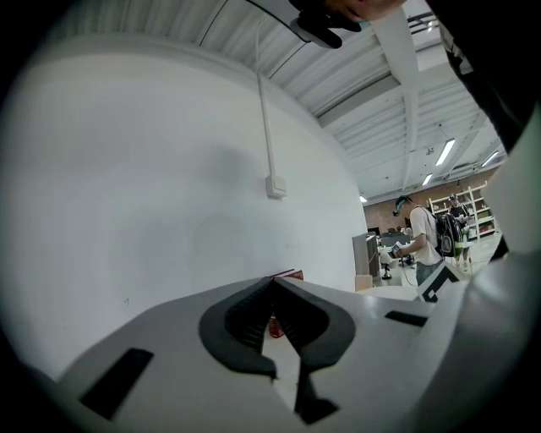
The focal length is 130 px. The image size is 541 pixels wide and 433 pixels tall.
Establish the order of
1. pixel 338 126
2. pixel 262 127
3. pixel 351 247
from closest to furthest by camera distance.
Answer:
pixel 262 127, pixel 351 247, pixel 338 126

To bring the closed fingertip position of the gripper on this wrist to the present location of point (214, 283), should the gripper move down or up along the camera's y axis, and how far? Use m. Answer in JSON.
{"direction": "down", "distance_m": 0.139}

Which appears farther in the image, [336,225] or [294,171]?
[336,225]

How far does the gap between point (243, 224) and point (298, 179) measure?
1.452 feet

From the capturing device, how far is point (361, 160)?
1888mm

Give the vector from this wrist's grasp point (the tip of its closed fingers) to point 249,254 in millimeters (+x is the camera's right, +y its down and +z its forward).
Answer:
(-77, 78, 305)

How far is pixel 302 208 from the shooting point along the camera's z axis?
2.173 feet

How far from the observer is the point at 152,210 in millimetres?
255

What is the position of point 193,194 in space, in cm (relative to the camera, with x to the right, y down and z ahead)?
(-22.2, -6.3, 33.3)

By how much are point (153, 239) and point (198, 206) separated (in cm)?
14.8

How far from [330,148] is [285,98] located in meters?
0.723

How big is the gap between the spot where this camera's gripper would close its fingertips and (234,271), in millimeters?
307

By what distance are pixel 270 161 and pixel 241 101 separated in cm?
39.5

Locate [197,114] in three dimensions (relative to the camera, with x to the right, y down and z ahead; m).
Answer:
(-0.277, -0.387, 0.371)

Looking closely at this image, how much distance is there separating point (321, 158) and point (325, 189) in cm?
32.5

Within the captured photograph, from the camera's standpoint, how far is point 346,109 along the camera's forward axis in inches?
41.81

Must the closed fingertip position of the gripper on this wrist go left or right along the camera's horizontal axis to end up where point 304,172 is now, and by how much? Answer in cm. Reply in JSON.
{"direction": "right", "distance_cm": 20.8}

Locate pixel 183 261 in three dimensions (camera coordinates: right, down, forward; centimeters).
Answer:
(-22.2, 11.9, 28.2)

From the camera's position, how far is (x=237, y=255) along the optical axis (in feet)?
1.262

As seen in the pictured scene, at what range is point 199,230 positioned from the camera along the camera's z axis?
326mm

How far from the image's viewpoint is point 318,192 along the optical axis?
32.40 inches

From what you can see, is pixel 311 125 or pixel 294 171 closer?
pixel 294 171

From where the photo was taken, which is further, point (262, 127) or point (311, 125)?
point (311, 125)

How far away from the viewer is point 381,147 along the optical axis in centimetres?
155.1

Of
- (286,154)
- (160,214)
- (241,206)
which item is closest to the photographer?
(160,214)

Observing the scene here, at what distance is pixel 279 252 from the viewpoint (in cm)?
50.1

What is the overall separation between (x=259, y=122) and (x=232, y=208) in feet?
1.690
